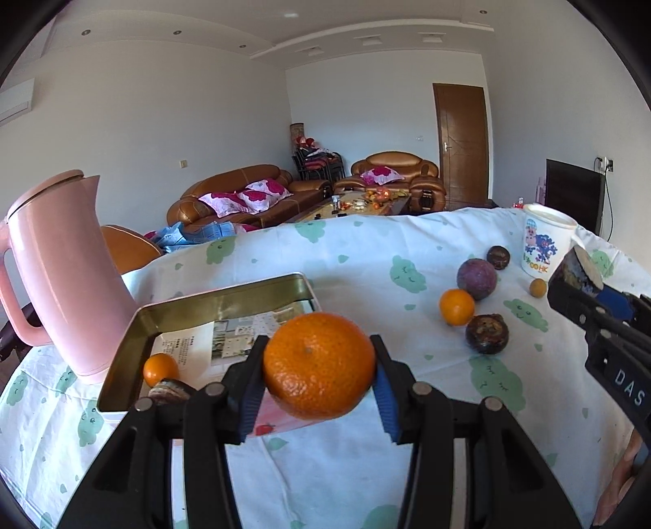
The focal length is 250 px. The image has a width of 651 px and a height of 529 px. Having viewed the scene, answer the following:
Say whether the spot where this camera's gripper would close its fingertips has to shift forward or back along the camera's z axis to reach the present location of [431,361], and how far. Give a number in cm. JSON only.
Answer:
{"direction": "forward", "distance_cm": 6.2}

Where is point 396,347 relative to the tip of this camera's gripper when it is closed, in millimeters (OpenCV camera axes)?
(72, 28, 84)

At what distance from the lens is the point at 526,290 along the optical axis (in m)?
0.25

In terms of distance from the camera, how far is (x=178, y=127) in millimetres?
2125

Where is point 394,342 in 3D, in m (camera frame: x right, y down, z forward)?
(0.072, 0.060, 0.221)

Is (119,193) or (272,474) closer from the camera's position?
(272,474)

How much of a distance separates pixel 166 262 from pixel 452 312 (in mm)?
385

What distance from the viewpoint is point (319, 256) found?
1.094 ft

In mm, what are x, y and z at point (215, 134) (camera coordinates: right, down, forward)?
(-1326, -1854, 2642)

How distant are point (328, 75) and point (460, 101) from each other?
7.659 feet

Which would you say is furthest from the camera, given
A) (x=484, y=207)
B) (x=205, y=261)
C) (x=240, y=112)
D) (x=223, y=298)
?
(x=484, y=207)

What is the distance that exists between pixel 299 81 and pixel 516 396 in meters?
5.14

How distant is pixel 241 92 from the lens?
2823 millimetres

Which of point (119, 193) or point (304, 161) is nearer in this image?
point (119, 193)

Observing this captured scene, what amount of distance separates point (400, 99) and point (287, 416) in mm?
4523

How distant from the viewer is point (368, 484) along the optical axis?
11.1 centimetres

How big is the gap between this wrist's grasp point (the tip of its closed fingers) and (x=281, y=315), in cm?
15.1

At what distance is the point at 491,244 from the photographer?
1.083 ft

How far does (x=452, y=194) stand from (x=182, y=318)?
175.12 inches

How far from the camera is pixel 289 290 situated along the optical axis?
27.7 centimetres

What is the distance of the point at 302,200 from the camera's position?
2.82m

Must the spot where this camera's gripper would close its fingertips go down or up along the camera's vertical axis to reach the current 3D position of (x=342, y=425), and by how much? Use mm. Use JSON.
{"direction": "down", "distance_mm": 69}

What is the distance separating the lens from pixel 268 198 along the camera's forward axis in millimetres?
2607

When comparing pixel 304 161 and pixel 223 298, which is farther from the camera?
pixel 304 161

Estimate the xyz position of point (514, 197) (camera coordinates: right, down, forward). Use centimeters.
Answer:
(257.5, -105.3, 238.5)

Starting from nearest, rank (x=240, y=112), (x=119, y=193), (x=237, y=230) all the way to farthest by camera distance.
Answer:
(x=237, y=230) → (x=119, y=193) → (x=240, y=112)

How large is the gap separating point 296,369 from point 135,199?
2657 millimetres
